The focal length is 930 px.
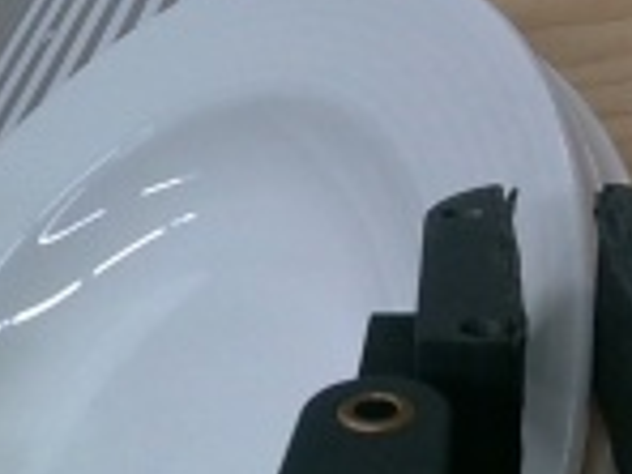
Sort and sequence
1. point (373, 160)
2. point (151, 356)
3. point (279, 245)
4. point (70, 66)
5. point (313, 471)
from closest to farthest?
point (313, 471) → point (373, 160) → point (279, 245) → point (151, 356) → point (70, 66)

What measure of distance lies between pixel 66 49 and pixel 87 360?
230mm

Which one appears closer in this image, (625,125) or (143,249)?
(625,125)

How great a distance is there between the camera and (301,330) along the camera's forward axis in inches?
7.43

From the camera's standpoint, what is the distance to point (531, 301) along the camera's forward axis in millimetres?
96

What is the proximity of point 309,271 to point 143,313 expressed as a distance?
52 mm

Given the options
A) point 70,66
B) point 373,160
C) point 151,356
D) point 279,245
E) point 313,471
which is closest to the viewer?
point 313,471

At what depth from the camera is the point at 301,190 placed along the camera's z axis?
0.637ft

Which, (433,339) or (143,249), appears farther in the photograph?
(143,249)

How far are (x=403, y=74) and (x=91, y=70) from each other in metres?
0.106

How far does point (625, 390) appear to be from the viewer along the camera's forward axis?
7.9 cm

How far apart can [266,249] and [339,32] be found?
0.051m

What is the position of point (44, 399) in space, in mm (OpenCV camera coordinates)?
(-61, 37, 230)

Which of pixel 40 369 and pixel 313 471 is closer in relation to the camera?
pixel 313 471

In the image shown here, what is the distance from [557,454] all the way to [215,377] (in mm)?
126

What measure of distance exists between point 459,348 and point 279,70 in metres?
0.125

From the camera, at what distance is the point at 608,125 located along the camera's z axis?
190 millimetres

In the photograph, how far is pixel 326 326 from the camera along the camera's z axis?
184 millimetres

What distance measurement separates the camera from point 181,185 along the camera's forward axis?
21.9 centimetres

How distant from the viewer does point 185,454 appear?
0.654ft

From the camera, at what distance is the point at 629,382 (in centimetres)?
7.7

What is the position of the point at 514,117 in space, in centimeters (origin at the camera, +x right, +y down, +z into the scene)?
(2.5, -1.5, 11.6)

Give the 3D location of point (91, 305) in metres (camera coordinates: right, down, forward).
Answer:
(-0.052, 0.016, 0.233)
